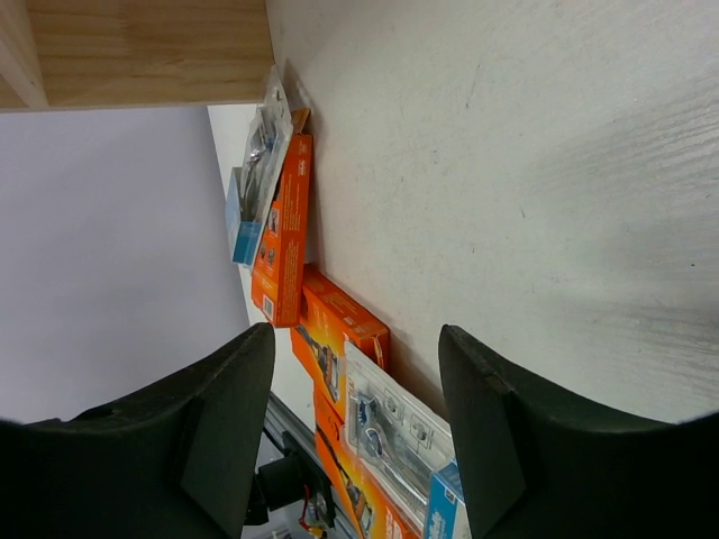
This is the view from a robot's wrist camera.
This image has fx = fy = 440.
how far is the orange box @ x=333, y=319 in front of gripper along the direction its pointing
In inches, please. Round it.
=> 4 inches
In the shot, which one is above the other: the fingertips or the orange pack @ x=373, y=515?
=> the fingertips
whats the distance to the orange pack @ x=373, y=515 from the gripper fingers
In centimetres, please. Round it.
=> 28 centimetres
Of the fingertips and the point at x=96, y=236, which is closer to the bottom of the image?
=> the fingertips
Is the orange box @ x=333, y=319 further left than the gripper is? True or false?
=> true
